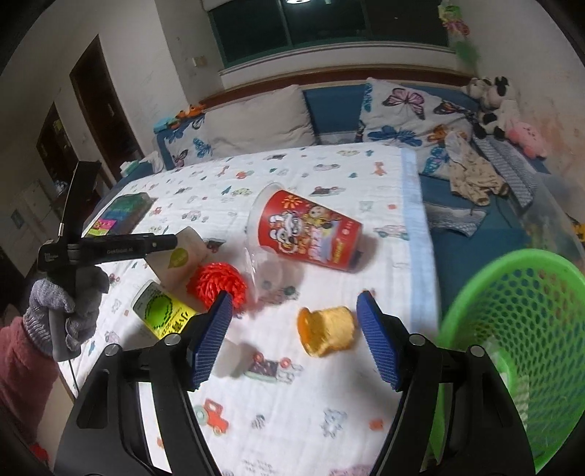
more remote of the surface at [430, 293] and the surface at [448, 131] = surface at [448, 131]
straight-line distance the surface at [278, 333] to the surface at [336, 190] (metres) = 0.251
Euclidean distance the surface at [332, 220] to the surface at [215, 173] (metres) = 0.421
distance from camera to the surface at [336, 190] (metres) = 0.372
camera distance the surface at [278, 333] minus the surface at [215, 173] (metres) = -0.324
